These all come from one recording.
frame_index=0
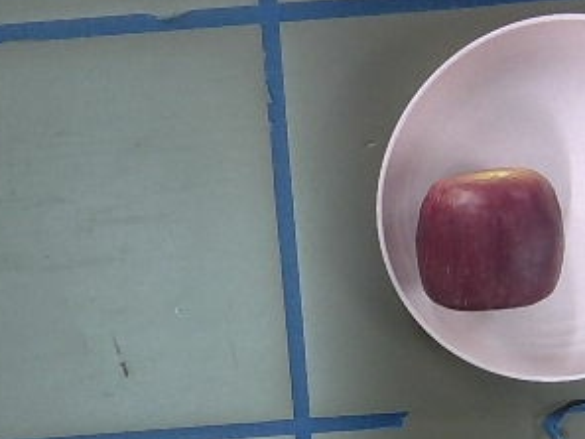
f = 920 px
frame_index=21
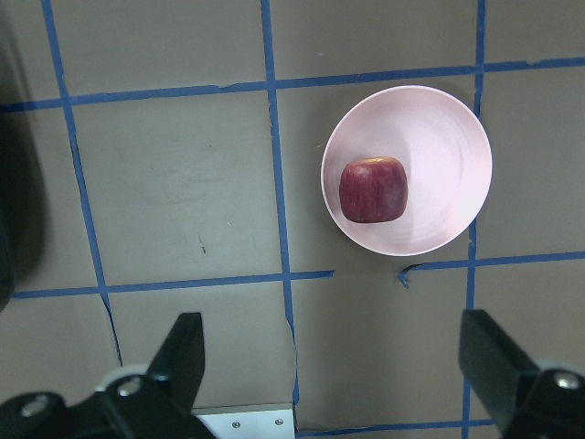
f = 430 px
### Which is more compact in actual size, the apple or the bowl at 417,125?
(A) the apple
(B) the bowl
A

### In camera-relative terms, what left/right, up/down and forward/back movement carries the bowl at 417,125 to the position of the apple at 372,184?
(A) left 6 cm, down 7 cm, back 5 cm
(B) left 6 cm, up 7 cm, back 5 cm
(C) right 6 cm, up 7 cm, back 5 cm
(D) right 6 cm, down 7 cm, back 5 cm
A

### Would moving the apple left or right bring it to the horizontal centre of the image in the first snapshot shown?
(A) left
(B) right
A

